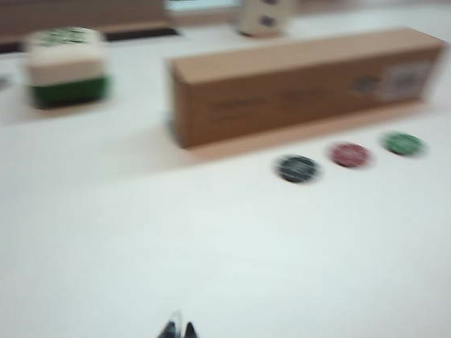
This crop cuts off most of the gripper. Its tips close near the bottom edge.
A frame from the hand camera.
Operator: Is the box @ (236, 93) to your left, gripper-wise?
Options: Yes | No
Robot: No
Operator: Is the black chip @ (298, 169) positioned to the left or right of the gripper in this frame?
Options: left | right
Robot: right
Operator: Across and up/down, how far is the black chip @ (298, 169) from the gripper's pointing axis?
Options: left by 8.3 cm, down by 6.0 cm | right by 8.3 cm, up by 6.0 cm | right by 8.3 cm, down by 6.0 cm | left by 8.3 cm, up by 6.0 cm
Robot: right by 8.3 cm, down by 6.0 cm
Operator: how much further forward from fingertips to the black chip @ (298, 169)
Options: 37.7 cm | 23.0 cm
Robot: 23.0 cm
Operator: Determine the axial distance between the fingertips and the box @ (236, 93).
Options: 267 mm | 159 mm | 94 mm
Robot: 267 mm
